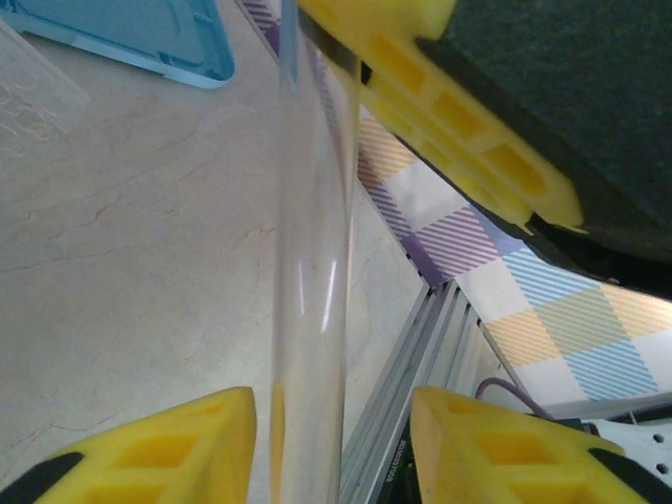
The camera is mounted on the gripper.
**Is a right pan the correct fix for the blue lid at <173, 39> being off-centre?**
no

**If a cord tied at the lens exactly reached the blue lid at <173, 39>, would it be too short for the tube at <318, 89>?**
no

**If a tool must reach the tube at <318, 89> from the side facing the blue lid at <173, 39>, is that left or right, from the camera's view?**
left

